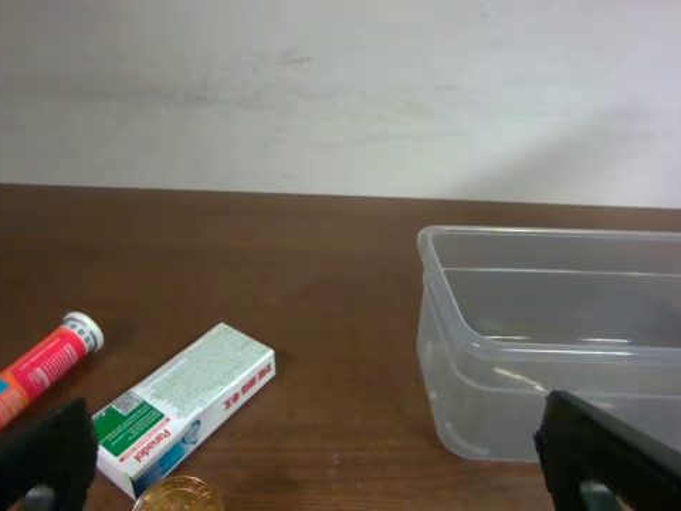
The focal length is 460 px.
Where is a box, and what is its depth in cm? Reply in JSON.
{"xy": [158, 420], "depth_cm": 26.7}
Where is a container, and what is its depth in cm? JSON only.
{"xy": [606, 314], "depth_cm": 36.3}
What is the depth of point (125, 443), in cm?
25.5
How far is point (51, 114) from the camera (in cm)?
59.0
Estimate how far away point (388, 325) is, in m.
0.395
